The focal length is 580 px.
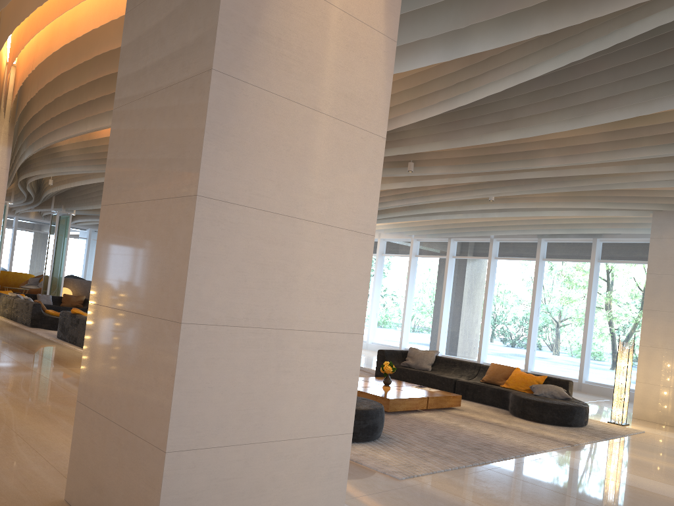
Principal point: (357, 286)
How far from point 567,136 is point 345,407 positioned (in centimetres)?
515

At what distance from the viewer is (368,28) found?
3.55 meters

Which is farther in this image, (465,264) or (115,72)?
(465,264)

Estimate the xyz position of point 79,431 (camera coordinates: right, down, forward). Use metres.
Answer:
(-1.72, 0.90, 3.62)

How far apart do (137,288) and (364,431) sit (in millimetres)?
3366

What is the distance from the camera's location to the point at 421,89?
6.13m

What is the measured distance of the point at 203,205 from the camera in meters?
2.86

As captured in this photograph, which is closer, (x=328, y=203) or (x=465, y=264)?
(x=328, y=203)

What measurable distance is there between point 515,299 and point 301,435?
12335mm

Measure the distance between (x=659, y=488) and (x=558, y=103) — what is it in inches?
155

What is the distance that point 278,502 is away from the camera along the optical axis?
330 cm

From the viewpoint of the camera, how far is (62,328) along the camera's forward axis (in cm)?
1171

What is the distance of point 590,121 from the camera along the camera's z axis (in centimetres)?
596

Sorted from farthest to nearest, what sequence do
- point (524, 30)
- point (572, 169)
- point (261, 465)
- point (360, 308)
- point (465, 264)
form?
point (465, 264) → point (572, 169) → point (524, 30) → point (360, 308) → point (261, 465)

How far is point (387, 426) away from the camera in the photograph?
6.97m

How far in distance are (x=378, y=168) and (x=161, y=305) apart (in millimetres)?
1573

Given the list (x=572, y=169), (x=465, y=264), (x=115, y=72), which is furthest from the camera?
(x=465, y=264)

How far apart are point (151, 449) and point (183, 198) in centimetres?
126

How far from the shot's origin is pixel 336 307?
11.5 ft

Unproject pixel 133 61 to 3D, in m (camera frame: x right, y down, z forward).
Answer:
(-1.38, -1.38, 3.59)

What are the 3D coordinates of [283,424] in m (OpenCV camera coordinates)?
(-0.42, 0.78, 3.29)

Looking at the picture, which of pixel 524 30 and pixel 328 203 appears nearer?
pixel 328 203

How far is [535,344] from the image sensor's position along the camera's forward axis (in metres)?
14.4
